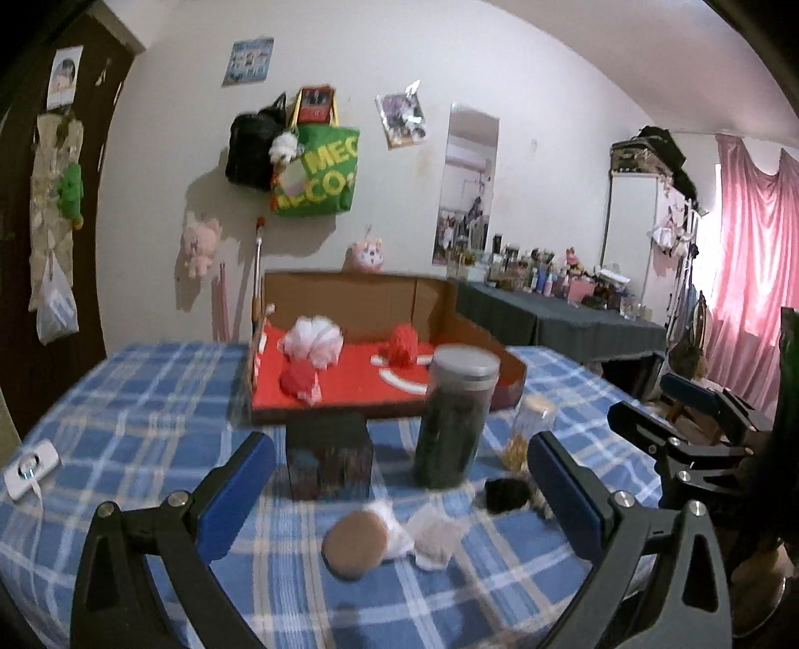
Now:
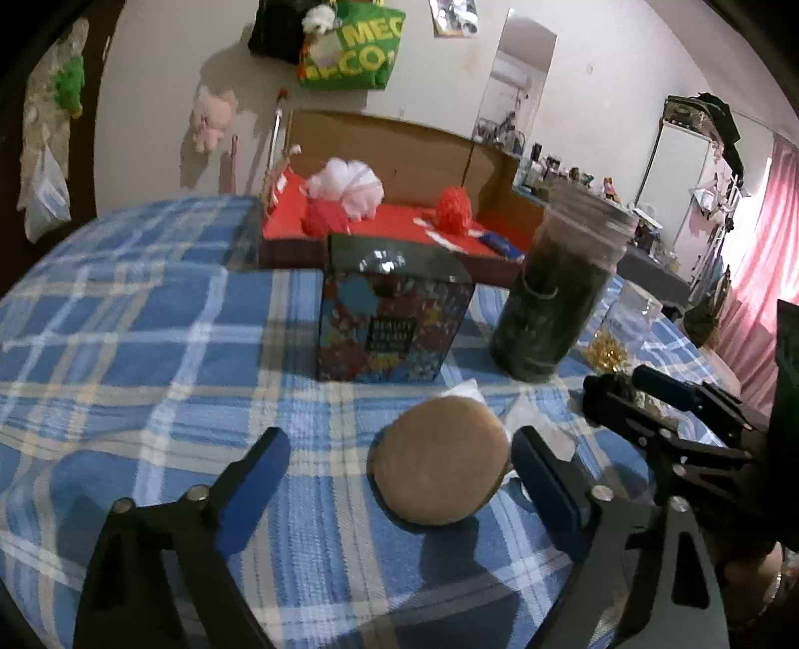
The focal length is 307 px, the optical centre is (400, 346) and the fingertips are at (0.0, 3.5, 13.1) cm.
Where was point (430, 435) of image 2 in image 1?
[349, 533]
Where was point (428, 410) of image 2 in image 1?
[350, 519]
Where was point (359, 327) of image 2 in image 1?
[311, 474]
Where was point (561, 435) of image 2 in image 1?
[451, 528]
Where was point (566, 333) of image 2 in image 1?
[462, 454]
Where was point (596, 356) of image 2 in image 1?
[507, 458]
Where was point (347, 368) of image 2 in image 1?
[309, 494]
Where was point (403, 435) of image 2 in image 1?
[338, 532]
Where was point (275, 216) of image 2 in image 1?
[259, 382]
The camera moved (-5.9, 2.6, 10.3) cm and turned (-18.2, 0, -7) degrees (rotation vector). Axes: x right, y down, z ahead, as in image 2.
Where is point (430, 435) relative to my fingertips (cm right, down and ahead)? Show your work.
Match in image 1: (349, 533)
Lens distortion: too large to triangulate
Depth ≈ 11.1 cm
Right of the camera = (x - centre x) * depth / focal length = (430 - 400) * 11.1 / 307 = 1.1 cm
Down from the camera = (y - centre y) * depth / focal length = (435 - 346) * 11.1 / 307 = 3.2 cm
Offset = (right, down, depth) - fingertips = (1.1, 3.2, 11.1) - (0.0, 3.5, 13.1) = (1.1, -0.3, -2.0) cm
Is that point where the fingertips would close? yes
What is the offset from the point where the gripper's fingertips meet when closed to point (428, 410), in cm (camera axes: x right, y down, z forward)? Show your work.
Match in image 1: (350, 519)
Lens distortion: too large to triangulate
Depth ≈ 11.9 cm
Right of the camera = (x - centre x) * depth / focal length = (428 - 400) * 11.9 / 307 = 1.1 cm
Down from the camera = (y - centre y) * depth / focal length = (410 - 346) * 11.9 / 307 = 2.5 cm
Offset = (right, down, depth) - fingertips = (1.1, 2.5, 11.9) - (0.0, 3.5, 13.1) = (1.1, -1.0, -1.2) cm
Is that point where the fingertips would close? maybe
